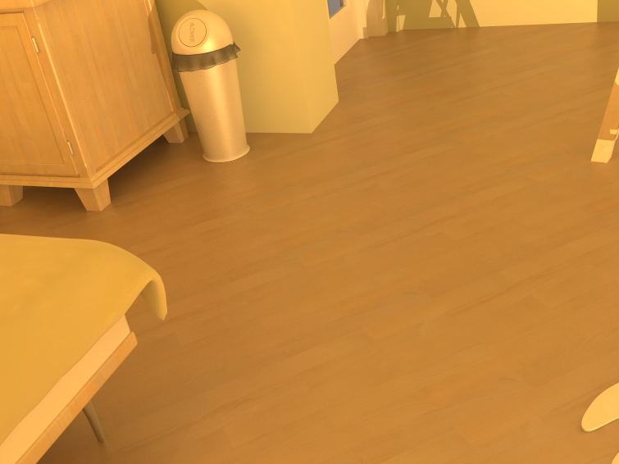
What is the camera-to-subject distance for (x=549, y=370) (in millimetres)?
1518

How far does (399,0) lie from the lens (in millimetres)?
3879

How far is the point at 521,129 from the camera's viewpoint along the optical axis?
8.55 feet

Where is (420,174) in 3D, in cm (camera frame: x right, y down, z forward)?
(37, -19, 241)

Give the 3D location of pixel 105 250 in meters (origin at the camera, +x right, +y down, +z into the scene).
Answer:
(-0.38, 0.03, 1.38)

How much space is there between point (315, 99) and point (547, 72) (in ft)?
3.33

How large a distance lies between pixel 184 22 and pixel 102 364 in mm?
1470

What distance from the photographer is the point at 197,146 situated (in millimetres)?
2905

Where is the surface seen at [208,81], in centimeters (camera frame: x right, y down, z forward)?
(-35, -53, 257)

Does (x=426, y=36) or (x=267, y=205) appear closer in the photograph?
(x=267, y=205)

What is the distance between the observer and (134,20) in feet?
8.72

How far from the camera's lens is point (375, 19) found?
3871mm

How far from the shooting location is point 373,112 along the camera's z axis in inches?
116

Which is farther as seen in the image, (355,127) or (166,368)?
(355,127)

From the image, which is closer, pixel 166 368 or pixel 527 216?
pixel 166 368

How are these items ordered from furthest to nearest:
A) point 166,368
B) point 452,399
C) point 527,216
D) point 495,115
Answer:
point 495,115
point 527,216
point 166,368
point 452,399

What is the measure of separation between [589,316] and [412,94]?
1.62 meters

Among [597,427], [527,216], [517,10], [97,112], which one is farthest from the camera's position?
[517,10]

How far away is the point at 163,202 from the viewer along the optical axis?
8.20 ft

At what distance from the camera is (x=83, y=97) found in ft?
7.96

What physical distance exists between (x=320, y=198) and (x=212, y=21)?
2.40ft

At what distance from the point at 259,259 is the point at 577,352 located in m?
0.91

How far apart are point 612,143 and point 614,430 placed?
46.4 inches
